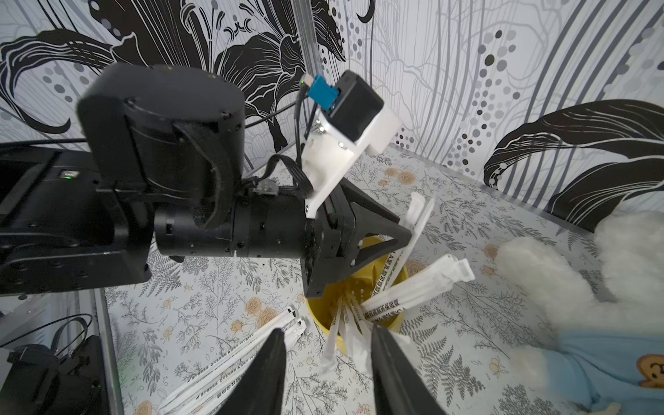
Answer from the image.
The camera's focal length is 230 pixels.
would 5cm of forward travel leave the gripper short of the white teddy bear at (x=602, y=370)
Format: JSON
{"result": true}
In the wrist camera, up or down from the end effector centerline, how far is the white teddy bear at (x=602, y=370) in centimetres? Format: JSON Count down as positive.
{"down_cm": 16.3}
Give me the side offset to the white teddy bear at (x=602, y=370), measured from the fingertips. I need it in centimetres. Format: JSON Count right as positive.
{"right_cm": 28.6}
